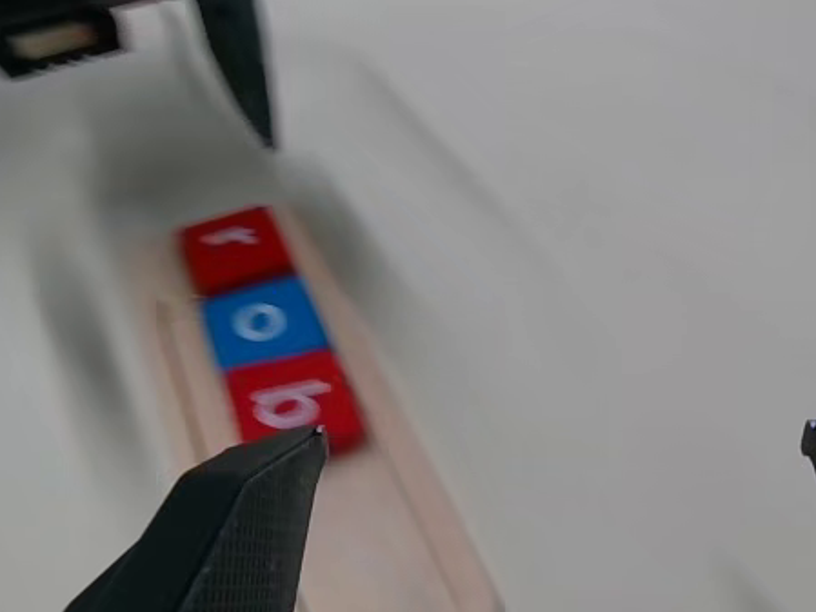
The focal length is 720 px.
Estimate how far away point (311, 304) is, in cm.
21.8
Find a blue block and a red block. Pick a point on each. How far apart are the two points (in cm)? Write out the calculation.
Blue block: pixel (264, 322), depth ~ 21.3 cm
Red block: pixel (237, 249), depth ~ 23.1 cm
Difference across the image ~ 2.9 cm
Depth difference = 23.1 - 21.3 = 1.8 cm
Distance = sqrt(difference across the image**2 + depth difference**2) = sqrt(2.9**2 + 1.8**2) = 3.4 cm
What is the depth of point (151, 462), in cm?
19.9
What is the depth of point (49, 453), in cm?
19.9
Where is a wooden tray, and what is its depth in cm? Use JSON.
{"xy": [398, 600], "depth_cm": 17.4}
